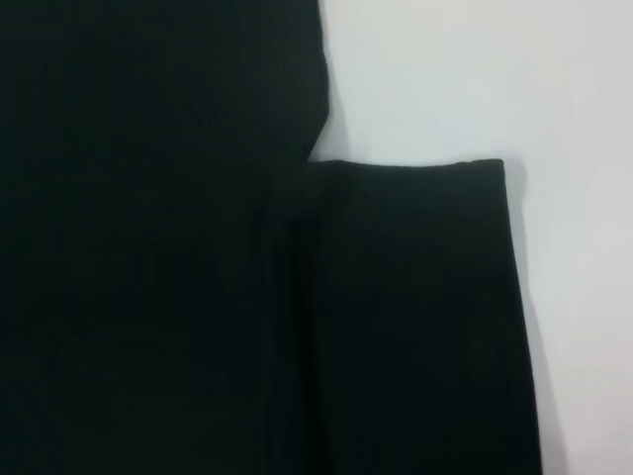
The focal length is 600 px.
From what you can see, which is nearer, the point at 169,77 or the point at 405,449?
the point at 405,449

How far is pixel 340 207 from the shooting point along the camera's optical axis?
232mm

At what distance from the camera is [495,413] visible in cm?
19.8

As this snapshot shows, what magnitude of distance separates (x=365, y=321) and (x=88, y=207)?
0.442 feet

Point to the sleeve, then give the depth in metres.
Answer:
[415, 317], 0.213 metres

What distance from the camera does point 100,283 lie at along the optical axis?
253 mm

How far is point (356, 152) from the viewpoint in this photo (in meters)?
0.237

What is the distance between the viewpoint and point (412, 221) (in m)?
0.222

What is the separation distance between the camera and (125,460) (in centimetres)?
23.1

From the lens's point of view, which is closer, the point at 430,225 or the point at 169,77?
the point at 430,225

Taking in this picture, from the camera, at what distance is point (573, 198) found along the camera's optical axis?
209 millimetres

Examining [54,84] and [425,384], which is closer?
[425,384]

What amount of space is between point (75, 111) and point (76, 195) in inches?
1.68

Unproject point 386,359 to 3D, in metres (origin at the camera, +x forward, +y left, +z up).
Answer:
(0.213, -0.023, -0.043)

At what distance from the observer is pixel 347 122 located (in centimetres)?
24.1

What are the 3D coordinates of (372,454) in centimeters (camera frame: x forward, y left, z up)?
(20.7, -1.7, -7.4)

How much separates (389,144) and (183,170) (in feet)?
0.292

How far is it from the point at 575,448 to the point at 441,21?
6.48 inches
